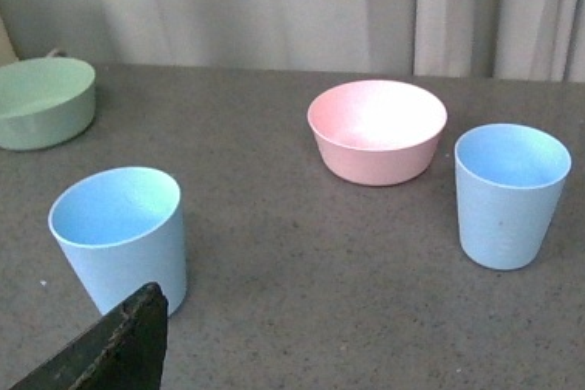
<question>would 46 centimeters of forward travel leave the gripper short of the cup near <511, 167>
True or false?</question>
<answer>false</answer>
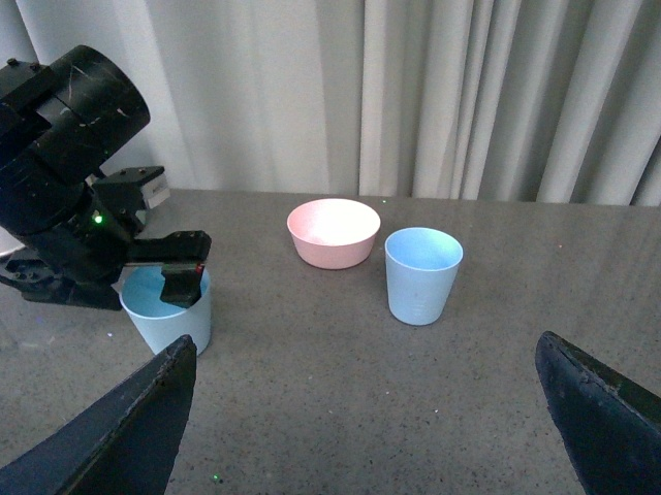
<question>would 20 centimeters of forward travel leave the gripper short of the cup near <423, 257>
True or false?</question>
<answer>true</answer>
